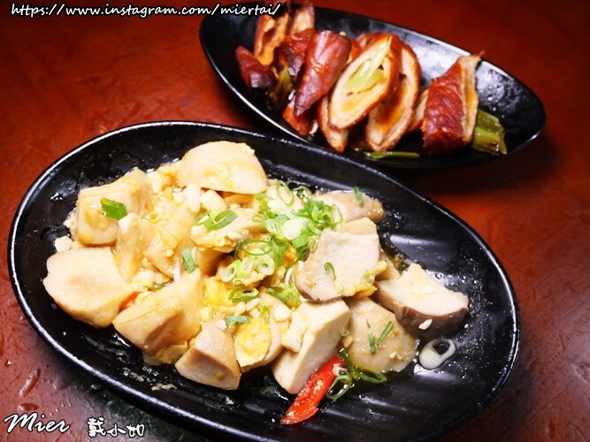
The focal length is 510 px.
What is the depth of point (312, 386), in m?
0.232
